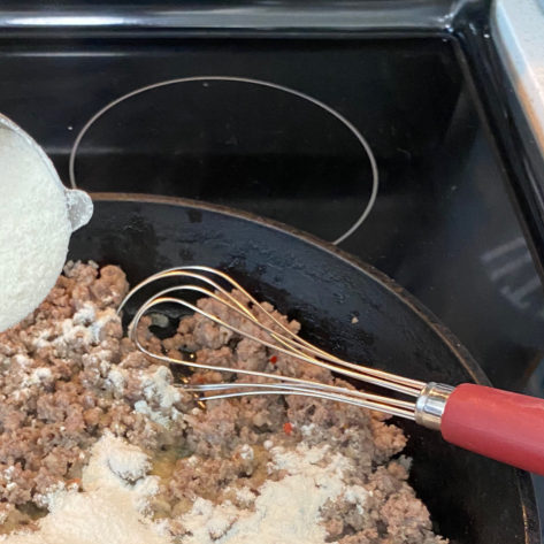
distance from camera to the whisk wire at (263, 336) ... 503 mm
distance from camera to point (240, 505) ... 472 mm
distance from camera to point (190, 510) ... 474 mm
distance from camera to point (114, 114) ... 569 mm
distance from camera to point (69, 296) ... 517 mm
